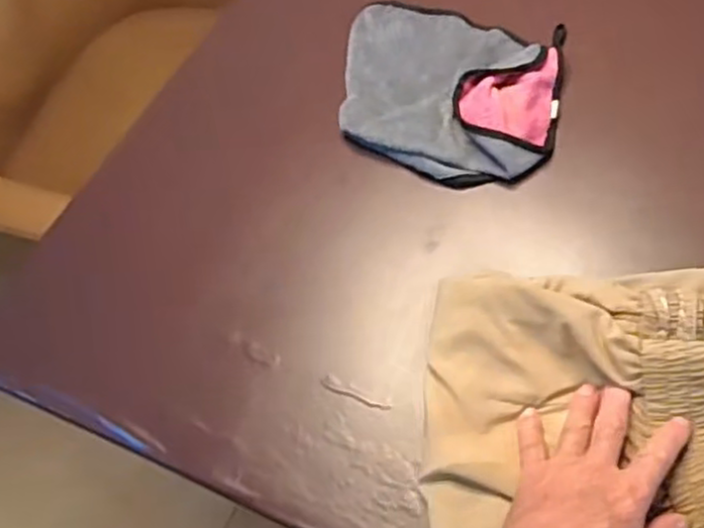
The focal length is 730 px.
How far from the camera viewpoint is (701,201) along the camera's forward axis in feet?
2.14

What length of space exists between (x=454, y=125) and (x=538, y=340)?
9.10 inches

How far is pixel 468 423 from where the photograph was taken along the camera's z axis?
1.775 feet

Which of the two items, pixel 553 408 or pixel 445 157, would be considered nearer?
pixel 553 408

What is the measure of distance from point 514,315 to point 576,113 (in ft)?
0.80

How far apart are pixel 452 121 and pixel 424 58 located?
0.378 feet

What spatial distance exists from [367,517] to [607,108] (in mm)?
434

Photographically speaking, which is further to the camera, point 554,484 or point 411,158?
point 411,158

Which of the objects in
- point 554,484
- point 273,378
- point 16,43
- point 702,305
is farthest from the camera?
point 16,43

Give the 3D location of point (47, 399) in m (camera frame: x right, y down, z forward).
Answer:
(-0.246, 0.113, 0.665)

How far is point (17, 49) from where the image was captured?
126.9cm

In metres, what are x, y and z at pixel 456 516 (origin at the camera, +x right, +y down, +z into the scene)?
(0.073, 0.173, 0.493)

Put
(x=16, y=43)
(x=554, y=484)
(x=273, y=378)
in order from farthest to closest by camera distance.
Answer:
(x=16, y=43) > (x=273, y=378) > (x=554, y=484)

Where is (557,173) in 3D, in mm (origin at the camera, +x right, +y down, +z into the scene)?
(195, -86, 671)

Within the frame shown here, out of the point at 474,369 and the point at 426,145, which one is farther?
the point at 426,145

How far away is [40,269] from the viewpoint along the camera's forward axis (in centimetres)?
77.1

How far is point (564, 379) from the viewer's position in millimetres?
544

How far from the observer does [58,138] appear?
1.28m

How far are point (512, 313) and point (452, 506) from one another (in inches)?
5.98

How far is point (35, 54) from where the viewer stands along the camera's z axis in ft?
4.23

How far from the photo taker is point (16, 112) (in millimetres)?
1268

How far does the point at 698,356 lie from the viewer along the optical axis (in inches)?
19.06

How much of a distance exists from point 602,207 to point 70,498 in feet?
4.55
